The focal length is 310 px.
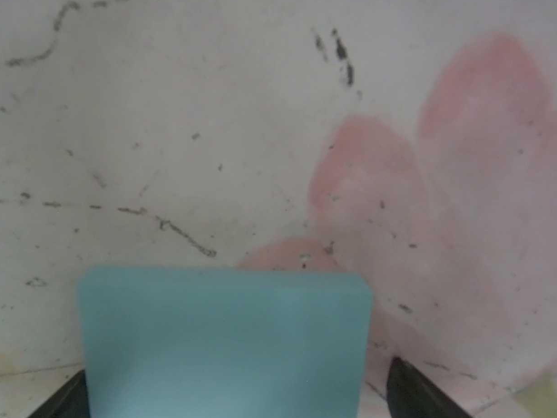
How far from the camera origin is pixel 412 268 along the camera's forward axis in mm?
93

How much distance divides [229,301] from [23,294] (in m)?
0.063

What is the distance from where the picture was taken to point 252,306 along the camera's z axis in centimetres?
8.2

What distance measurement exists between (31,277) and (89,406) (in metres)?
0.040

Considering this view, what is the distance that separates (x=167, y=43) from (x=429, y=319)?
0.102 meters

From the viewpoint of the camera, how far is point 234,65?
0.074 m

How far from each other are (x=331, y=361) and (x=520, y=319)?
59 millimetres

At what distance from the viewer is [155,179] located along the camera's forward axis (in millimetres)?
79

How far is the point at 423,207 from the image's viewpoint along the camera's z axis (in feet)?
0.291

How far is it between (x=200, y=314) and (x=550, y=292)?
0.101 m

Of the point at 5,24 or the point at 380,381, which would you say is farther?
the point at 380,381

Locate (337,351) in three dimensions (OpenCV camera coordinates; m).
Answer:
(0.016, 0.037, 0.088)

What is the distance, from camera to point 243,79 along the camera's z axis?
0.075 m

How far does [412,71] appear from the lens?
0.080m

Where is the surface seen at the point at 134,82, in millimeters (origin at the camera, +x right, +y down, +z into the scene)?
(-36, -29, 72)

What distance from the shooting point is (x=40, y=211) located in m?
0.077

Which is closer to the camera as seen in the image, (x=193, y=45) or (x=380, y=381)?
(x=193, y=45)

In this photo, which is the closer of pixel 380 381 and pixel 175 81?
pixel 175 81

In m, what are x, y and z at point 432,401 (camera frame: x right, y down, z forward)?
(0.038, 0.045, 0.082)

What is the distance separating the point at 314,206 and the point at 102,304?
6.2 centimetres

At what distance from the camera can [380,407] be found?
0.342ft
